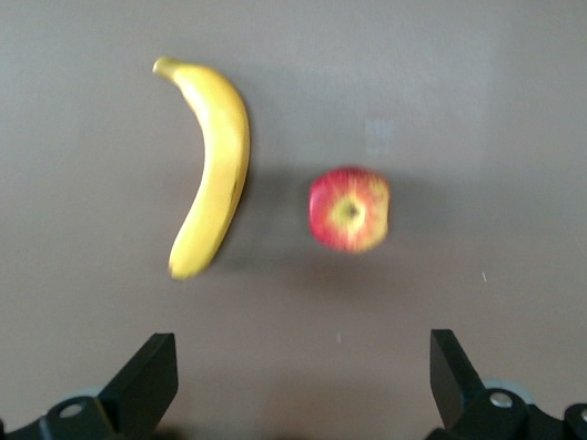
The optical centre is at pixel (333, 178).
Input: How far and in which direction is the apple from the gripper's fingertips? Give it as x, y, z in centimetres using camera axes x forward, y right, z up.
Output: 16.9, 2.3, 4.9
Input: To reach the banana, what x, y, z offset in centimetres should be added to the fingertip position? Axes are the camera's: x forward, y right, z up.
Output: 17.9, -8.2, 12.1
